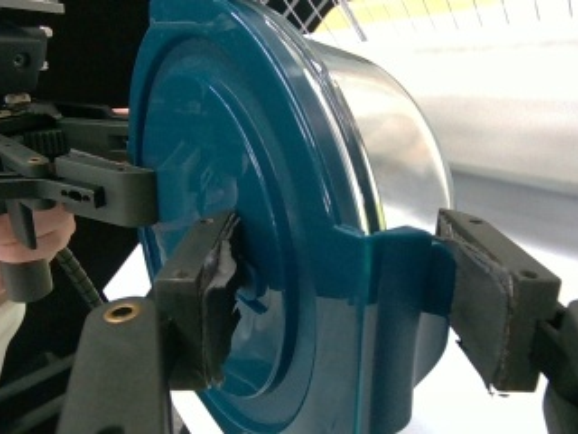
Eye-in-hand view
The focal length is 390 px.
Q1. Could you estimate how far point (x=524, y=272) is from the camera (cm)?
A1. 6.8 centimetres from the camera.

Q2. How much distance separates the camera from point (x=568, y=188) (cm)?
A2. Looks like 24.7 centimetres.

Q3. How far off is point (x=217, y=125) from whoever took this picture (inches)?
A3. Depth: 3.9 inches.

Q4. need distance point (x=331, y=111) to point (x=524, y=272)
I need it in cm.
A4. I'd say 4.6 centimetres.

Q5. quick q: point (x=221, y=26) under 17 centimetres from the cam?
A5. Yes.

